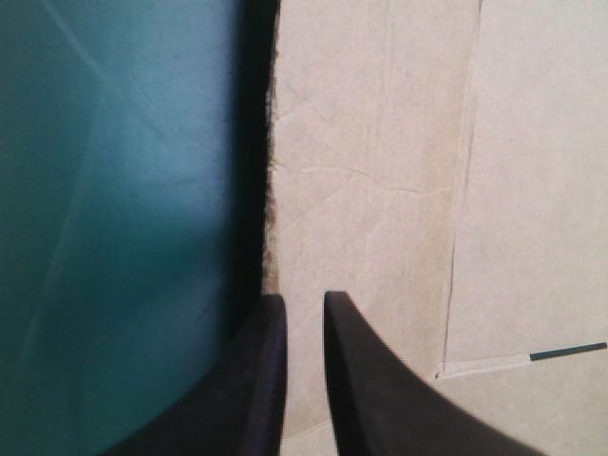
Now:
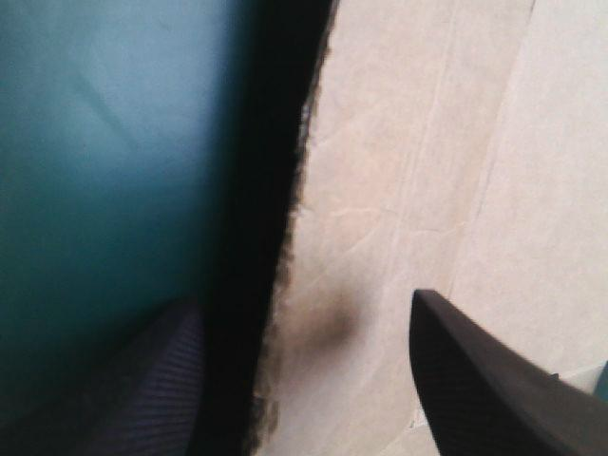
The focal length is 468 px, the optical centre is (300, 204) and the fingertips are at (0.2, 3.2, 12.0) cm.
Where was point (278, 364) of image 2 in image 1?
[276, 281]
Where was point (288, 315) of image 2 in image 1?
[278, 245]
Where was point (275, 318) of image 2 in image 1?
[268, 247]
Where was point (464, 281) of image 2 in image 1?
[465, 243]
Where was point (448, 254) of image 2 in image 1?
[434, 214]
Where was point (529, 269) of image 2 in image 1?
[538, 233]
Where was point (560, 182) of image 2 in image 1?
[554, 153]
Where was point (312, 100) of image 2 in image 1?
[271, 88]
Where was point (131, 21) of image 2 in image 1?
[154, 57]
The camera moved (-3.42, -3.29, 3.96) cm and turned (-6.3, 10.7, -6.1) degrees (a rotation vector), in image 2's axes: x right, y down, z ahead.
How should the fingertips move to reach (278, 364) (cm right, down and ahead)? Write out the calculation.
Match in image 1: (276, 281)
Lens distortion: small
Without the rotation = (276, 281) rotated by (6.3, -10.7, 6.1) degrees = (182, 223)
Disparity in y = 223 − 364 = -141 px
Pixels from centre = 223 − 204 = 19 px
Depth = (focal length × move down − pixels from centre × move ahead) / disparity = (468 × (-3.29) − 19 × 3.96) / (-141) = (-1539.72 − 75.24) / (-141) = -1614.96 / (-141) = 11.5 cm
Right of the camera = (x − centre x) × depth / focal length = (278 − 300) × 11.5 / 468 = -0.5 cm
Down from the camera = (y − centre y) × depth / focal length = (364 − 204) × 11.5 / 468 = 3.9 cm
From the fingertips = (right, down, depth) − fingertips = (-0.5, 3.9, 11.5) − (0.2, 3.2, 12.0) = (-0.7, 0.7, -0.5) cm
Between the fingers? yes
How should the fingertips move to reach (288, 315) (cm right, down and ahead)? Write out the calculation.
Match in image 1: (278, 245)
Lens distortion: small
Without the rotation = (278, 245) rotated by (6.3, -10.7, 6.1) degrees = (187, 186)
Disparity in y = 186 − 315 = -129 px
Pixels from centre = 186 − 204 = -18 px
Depth = (focal length × move down − pixels from centre × move ahead) / disparity = (468 × (-3.29) − (-18) × 3.96) / (-129) = (-1539.72 − (-71.28)) / (-129) = -1468.44 / (-129) = 11.4 cm
Right of the camera = (x − centre x) × depth / focal length = (288 − 300) × 11.4 / 468 = -0.3 cm
Down from the camera = (y − centre y) × depth / focal length = (315 − 204) × 11.4 / 468 = 2.7 cm
From the fingertips = (right, down, depth) − fingertips = (-0.3, 2.7, 11.4) − (0.2, 3.2, 12.0) = (-0.5, -0.5, -0.6) cm
Between the fingers? yes
